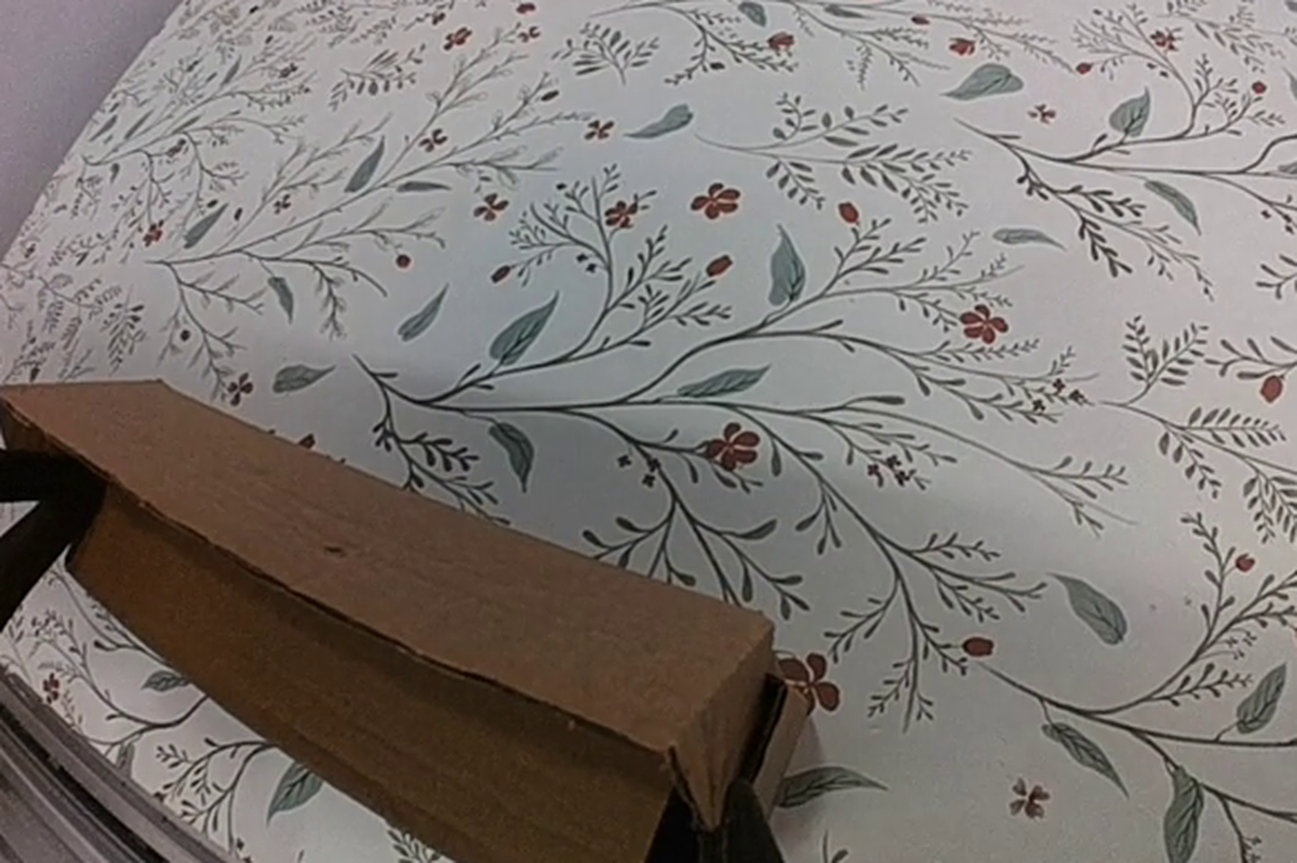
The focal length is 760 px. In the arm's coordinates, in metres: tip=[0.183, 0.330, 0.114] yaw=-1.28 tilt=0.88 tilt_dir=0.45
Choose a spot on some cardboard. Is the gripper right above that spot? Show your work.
Cardboard: at (613, 691)
Going straight down, the gripper lands at: (792, 778)
Gap right in the picture ≈ -0.010 m
Gap up in the picture ≈ 0.016 m
Picture right, in the arm's axes = (cos(yaw), sin(yaw)) = (cos(-1.28), sin(-1.28)) = (0.287, -0.958)
Picture up, in the arm's axes = (-sin(yaw), cos(yaw)) = (0.958, 0.287)
Move = gap right × picture right + gap up × picture up = -0.010 × (0.287, -0.958) + 0.016 × (0.958, 0.287) = (0.012, 0.014) m
Target = tip + move = (0.183, 0.330) + (0.012, 0.014) = (0.195, 0.344) m
Distance to move = √(0.012² + 0.014²) = 0.018 m
Lined up (within 0.02 m)? 0.018 < 0.02, so yes
